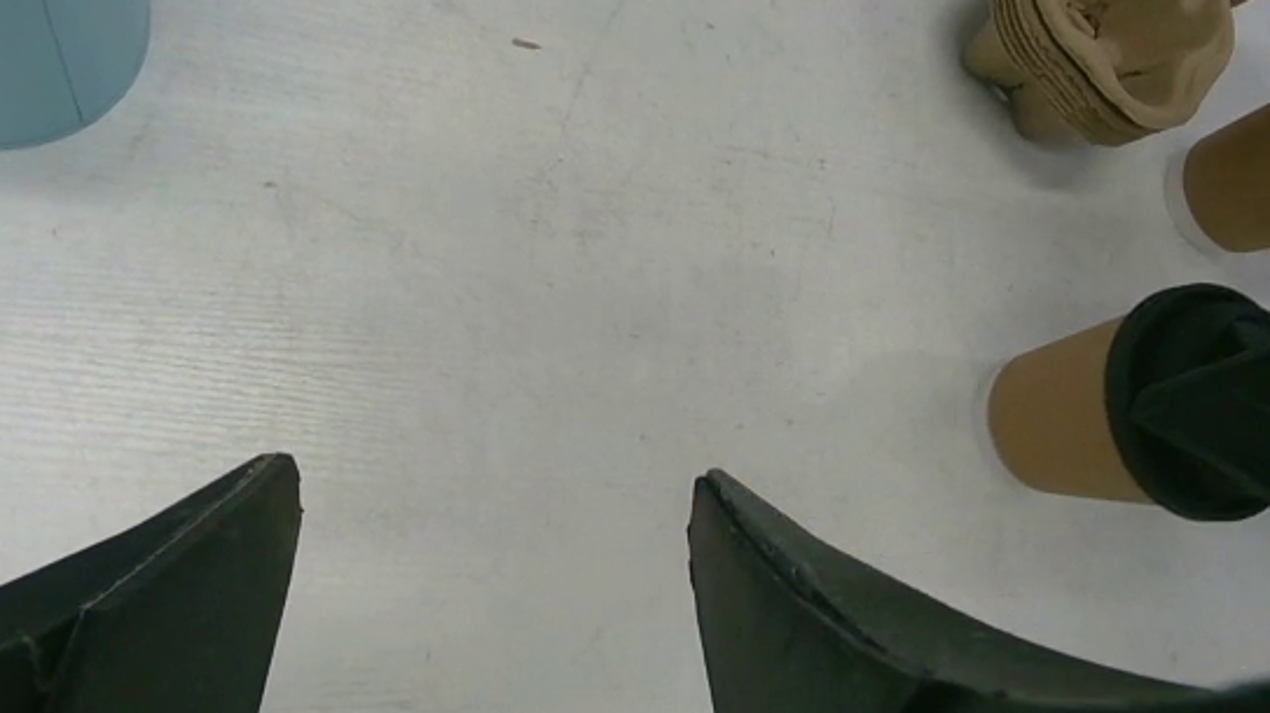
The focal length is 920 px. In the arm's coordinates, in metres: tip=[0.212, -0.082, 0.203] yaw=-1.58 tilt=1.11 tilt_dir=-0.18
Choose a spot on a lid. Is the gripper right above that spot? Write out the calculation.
Lid: pixel (1189, 379)
Going straight down, the gripper lands at: (340, 525)
Error right in the image ≈ 0.274 m
Error up in the image ≈ 0.053 m
Image right, in the arm's axes = (cos(yaw), sin(yaw)) = (cos(-1.58), sin(-1.58)) = (-0.009, -1.000)
Image up, in the arm's axes = (-sin(yaw), cos(yaw)) = (1.000, -0.009)
Move = error right · image right + error up · image up = 0.274 · (-0.009, -1.000) + 0.053 · (1.000, -0.009) = (0.051, -0.274) m
New position = tip + move = (0.212, -0.082) + (0.051, -0.274) = (0.263, -0.356) m
Length of the move = √(0.051² + (-0.274)²) = 0.279 m
Lined up (within 0.02 m)? 0.279 ≥ 0.02, so no
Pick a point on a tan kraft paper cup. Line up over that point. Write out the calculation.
Tan kraft paper cup: pixel (1048, 407)
Going straight down, the gripper lands at: (340, 525)
Error right in the image ≈ 0.283 m
Error up in the image ≈ 0.054 m
Image right, in the arm's axes = (cos(yaw), sin(yaw)) = (cos(-1.58), sin(-1.58)) = (-0.009, -1.000)
Image up, in the arm's axes = (-sin(yaw), cos(yaw)) = (1.000, -0.009)
Move = error right · image right + error up · image up = 0.283 · (-0.009, -1.000) + 0.054 · (1.000, -0.009) = (0.051, -0.283) m
New position = tip + move = (0.212, -0.082) + (0.051, -0.283) = (0.263, -0.365) m
Length of the move = √(0.051² + (-0.283)²) = 0.288 m
Lined up before moving (within 0.02 m)? 0.288 ≥ 0.02, so no
